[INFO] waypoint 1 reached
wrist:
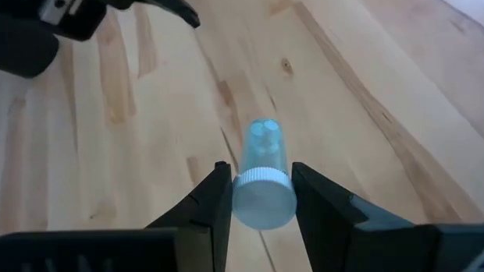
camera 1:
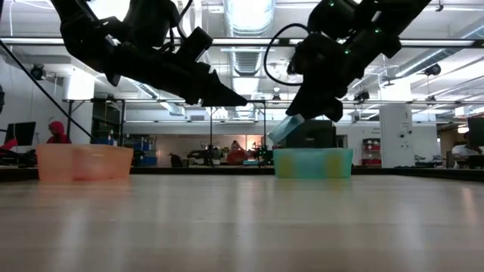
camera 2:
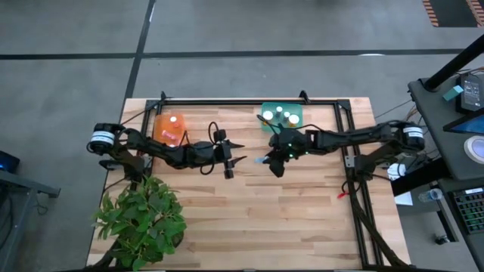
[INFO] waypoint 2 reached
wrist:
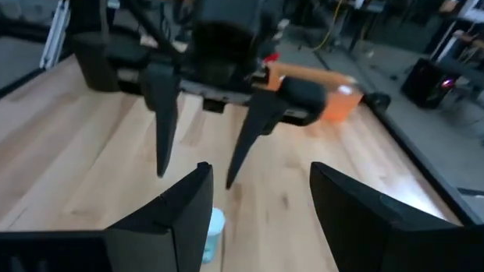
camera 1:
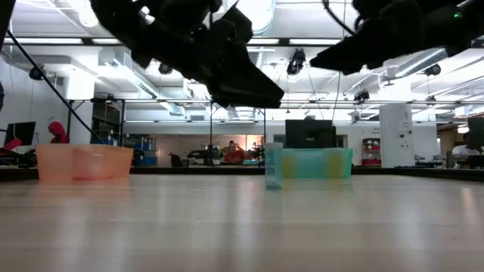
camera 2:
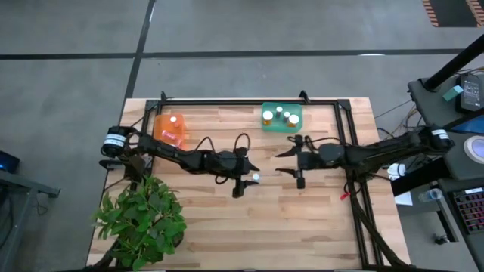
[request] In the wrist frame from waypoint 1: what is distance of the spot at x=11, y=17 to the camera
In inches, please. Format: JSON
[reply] {"answer_in": 5.6}
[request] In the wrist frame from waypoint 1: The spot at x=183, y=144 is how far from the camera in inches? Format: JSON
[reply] {"answer_in": 10.0}
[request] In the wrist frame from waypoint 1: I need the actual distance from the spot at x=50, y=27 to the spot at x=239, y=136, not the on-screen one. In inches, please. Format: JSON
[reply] {"answer_in": 6.2}
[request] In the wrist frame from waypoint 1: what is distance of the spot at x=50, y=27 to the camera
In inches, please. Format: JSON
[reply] {"answer_in": 6.1}
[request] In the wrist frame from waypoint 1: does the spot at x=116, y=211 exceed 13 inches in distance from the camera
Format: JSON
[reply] {"answer": false}
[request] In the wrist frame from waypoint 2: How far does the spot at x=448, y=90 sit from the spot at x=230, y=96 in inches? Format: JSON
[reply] {"answer_in": 139.9}
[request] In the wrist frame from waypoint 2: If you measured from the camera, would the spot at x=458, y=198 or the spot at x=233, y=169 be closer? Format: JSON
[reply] {"answer": "spot at x=233, y=169"}
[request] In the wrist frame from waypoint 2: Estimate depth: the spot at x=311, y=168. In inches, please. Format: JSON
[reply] {"answer_in": 4.2}
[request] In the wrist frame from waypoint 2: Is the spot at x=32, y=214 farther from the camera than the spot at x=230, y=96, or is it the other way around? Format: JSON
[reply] {"answer": "spot at x=32, y=214"}
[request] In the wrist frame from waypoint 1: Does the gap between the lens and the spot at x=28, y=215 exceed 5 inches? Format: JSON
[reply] {"answer": true}
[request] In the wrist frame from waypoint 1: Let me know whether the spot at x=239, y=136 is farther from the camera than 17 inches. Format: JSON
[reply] {"answer": false}
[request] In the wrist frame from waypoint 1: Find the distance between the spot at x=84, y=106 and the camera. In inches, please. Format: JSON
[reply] {"answer_in": 12.8}
